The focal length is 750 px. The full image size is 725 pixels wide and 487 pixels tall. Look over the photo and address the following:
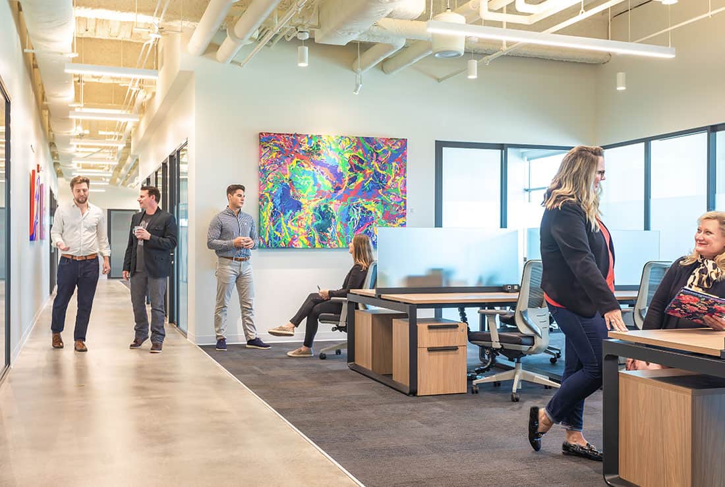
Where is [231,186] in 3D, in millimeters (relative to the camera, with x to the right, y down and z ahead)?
(-1247, -541, 7098)

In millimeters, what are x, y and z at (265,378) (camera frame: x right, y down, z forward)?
(-717, 994, 5516)

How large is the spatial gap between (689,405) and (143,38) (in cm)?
793

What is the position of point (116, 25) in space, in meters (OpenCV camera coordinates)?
(-2.81, -2.49, 8.54)

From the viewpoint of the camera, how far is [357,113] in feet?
26.2

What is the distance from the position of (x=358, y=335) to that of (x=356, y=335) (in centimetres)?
5

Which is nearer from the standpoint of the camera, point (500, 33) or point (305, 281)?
point (500, 33)

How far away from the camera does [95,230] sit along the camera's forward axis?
21.9 ft

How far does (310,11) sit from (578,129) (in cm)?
374

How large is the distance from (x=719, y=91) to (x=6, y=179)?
6332mm

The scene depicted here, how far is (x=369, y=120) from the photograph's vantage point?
8.02 meters

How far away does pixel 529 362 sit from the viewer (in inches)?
251

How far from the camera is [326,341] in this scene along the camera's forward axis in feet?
25.2

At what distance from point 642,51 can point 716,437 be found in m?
4.44

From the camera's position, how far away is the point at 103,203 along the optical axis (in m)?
23.4

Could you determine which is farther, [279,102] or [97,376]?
[279,102]

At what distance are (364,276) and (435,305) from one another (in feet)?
5.09

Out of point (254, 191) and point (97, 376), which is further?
point (254, 191)

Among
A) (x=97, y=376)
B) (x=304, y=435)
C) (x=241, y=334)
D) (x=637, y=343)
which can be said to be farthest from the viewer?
(x=241, y=334)

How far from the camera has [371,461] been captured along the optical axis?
340cm

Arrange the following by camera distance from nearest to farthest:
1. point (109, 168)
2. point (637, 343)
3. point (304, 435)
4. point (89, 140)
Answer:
point (637, 343)
point (304, 435)
point (89, 140)
point (109, 168)

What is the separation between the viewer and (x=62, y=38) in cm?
654

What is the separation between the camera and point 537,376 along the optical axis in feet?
16.6
